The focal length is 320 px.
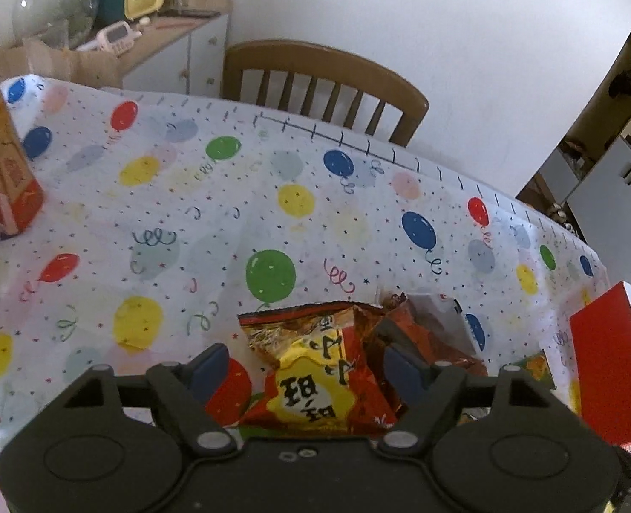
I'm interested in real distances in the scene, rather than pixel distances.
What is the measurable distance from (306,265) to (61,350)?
0.724ft

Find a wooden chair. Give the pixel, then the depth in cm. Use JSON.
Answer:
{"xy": [330, 64], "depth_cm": 59.2}

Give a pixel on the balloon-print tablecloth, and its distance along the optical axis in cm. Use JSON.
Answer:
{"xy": [154, 223], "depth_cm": 26.5}

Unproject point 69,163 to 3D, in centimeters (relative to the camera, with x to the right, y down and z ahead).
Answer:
(-28.7, -11.4, 27.8)

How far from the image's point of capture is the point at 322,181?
1.152ft

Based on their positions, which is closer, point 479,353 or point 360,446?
point 360,446

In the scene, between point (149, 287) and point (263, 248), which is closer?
point (149, 287)

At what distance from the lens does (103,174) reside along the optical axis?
28.2 centimetres

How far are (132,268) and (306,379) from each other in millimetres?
173

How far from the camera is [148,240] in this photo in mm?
253

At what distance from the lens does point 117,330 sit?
200 mm

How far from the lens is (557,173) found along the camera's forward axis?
2087mm

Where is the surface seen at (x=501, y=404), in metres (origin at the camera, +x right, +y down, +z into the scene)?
(0.049, 0.038, 0.066)

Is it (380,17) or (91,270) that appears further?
(380,17)

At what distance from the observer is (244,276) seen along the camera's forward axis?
25.7 cm

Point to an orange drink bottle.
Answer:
(0,168)

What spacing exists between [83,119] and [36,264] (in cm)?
21.8

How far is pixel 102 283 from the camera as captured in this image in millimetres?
217

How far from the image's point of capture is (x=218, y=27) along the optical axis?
2.287 ft

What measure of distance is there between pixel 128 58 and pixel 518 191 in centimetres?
143.9
